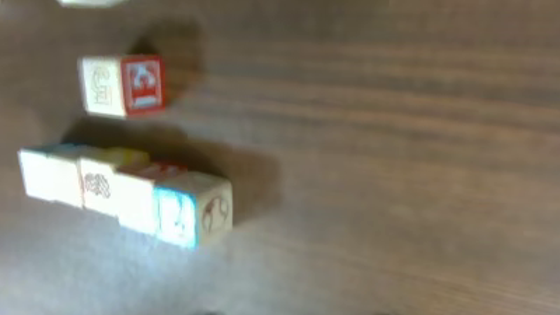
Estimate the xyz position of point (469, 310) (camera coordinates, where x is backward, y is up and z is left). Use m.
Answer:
(-0.195, -0.067, -0.084)

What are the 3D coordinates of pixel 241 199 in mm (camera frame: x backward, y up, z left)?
(-250, -23, 21)

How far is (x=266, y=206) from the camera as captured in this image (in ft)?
0.793

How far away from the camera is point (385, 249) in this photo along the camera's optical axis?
21.0 centimetres

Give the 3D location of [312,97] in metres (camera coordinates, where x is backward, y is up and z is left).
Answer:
(-0.212, 0.028, -0.015)

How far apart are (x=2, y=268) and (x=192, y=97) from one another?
302mm

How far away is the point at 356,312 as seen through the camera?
0.227 metres

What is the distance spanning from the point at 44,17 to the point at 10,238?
20.5 cm

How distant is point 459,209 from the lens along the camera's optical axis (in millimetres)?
187

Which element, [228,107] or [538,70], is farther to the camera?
[228,107]

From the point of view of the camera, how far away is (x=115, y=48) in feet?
0.901

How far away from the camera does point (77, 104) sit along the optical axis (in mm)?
306

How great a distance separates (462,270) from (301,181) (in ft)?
0.278

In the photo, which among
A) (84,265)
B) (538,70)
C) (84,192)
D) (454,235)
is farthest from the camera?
(84,265)

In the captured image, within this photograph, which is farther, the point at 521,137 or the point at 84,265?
the point at 84,265

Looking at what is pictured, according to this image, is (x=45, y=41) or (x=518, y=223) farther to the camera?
(x=45, y=41)

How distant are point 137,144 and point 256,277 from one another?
0.110 meters

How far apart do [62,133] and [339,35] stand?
0.220 m

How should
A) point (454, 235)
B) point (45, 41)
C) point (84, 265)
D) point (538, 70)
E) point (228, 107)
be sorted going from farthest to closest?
point (84, 265), point (45, 41), point (228, 107), point (454, 235), point (538, 70)

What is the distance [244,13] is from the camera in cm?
22.1

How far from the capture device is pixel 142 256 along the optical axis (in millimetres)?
308

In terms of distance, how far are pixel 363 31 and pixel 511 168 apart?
0.082 m

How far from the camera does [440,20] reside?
0.175m
